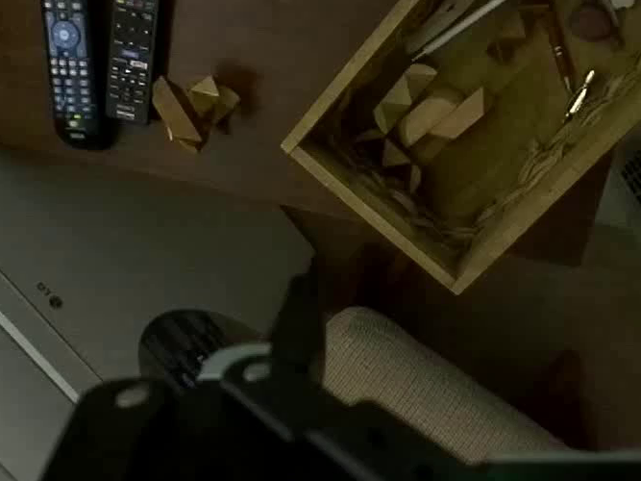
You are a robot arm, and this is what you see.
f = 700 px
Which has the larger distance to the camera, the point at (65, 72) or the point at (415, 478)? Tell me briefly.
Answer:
It would be the point at (65, 72).
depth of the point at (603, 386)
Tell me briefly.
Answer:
I'd say 1319 millimeters.
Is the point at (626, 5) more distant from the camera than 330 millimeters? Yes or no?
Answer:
yes
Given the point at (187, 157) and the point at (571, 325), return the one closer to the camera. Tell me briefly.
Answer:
the point at (187, 157)
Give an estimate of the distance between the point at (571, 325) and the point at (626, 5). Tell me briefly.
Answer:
The distance is about 835 millimeters.
